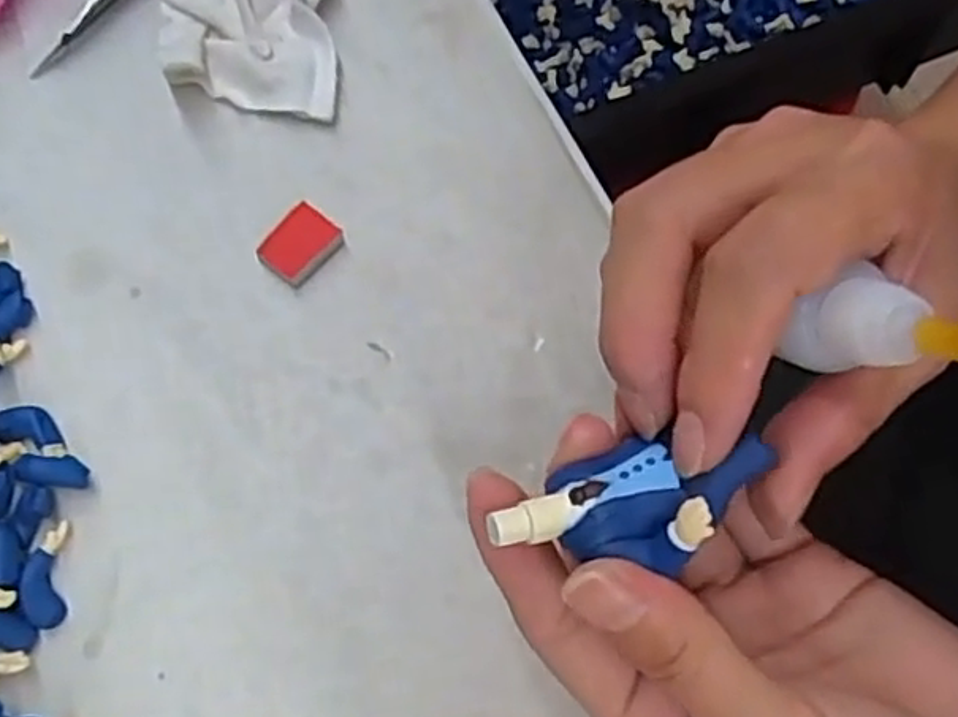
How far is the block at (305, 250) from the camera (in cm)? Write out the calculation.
Edges: (270, 274), (327, 216)
Real span ≈ 2.5 cm
Span in pixels = √((327 - 270)² + (274 - 216)²) = 81 px
Focal length ≈ 980 px
Distance = focal length · real span / span in pixels = 980 · 2.5 / 81 = 30.2 cm
